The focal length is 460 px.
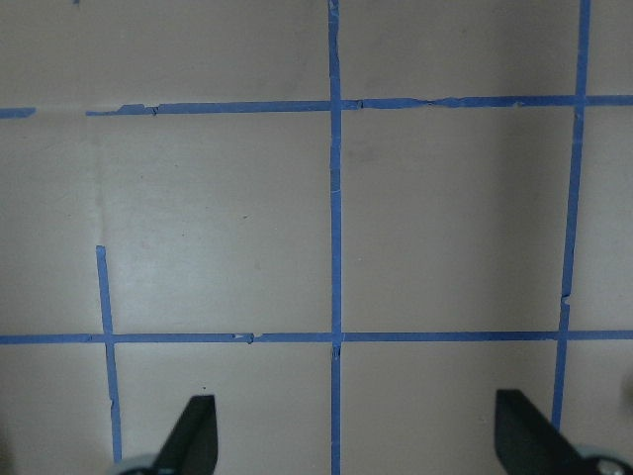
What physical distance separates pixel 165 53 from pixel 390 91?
0.221 meters

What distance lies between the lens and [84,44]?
1.461ft

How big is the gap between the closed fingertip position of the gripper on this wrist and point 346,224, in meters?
0.319

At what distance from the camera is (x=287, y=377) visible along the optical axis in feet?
1.642

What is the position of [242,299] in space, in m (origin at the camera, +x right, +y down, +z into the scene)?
(-0.079, 0.064, 0.486)

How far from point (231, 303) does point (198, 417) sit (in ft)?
1.187

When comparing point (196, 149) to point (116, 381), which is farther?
point (116, 381)

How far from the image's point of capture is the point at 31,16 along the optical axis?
0.442 m

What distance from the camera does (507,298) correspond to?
1.574 ft

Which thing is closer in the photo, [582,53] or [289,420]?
[582,53]

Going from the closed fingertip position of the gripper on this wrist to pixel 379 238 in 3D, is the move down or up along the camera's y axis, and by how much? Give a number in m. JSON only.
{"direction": "up", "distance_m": 0.058}

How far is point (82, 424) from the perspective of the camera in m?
0.515

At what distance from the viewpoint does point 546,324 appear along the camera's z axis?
0.483 metres

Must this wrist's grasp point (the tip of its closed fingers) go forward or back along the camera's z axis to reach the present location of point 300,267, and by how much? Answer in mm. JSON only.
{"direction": "forward", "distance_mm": 319}

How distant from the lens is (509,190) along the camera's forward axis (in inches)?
18.12

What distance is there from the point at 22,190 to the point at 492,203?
18.92 inches

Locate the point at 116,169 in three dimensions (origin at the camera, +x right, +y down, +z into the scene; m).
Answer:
(-0.204, -0.070, 0.466)

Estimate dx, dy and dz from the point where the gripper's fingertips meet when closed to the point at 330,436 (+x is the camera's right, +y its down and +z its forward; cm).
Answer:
(0.2, 16.3, 35.2)

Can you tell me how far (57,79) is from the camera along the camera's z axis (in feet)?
1.483

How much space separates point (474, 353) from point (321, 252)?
196 millimetres

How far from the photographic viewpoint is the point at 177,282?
485 millimetres

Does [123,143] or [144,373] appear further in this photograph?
[144,373]

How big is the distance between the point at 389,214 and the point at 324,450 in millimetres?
275

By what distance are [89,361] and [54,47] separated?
0.325 m

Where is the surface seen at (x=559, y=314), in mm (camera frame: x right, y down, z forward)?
(253, 79, 481)
